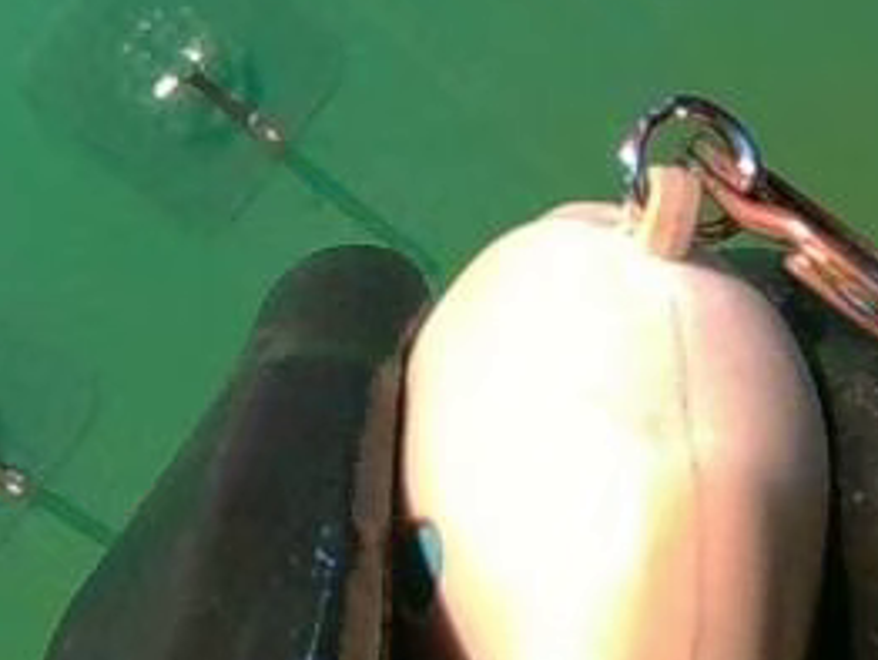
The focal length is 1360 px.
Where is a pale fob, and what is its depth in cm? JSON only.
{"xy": [614, 430], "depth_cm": 6.6}
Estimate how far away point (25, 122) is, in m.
0.29
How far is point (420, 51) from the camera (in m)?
0.33
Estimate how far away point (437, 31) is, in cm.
32.6
